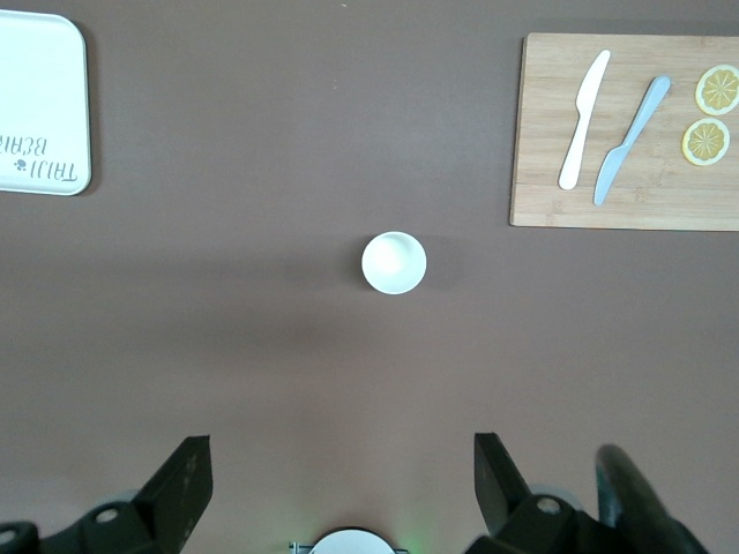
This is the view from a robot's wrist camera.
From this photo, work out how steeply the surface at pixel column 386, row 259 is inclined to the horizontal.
3 degrees
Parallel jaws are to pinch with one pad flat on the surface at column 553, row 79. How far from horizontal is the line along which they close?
89 degrees
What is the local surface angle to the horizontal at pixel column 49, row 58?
2 degrees
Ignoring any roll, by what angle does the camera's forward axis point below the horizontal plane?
80 degrees
